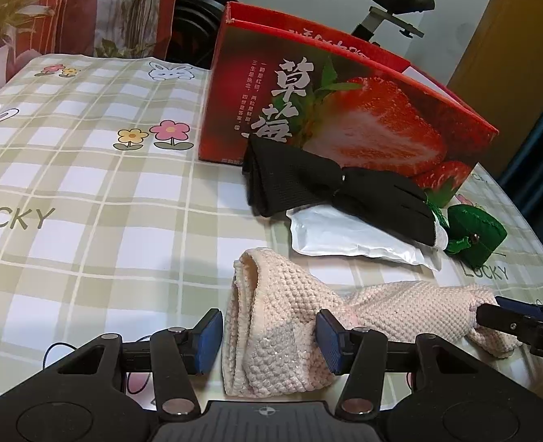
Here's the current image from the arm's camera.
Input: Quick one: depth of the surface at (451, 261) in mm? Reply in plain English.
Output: By my estimate, the surface at (451, 261) is 277 mm from the camera.
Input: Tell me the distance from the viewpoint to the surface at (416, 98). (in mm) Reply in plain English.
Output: In this image, the depth of the surface at (416, 98) is roughly 238 mm.
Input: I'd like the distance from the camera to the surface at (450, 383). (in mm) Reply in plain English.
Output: By my estimate, the surface at (450, 383) is 59 mm from the camera.
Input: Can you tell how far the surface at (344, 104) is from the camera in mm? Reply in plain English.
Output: The surface at (344, 104) is at a depth of 241 mm.
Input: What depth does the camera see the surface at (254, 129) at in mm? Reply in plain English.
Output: The surface at (254, 129) sits 252 mm from the camera.
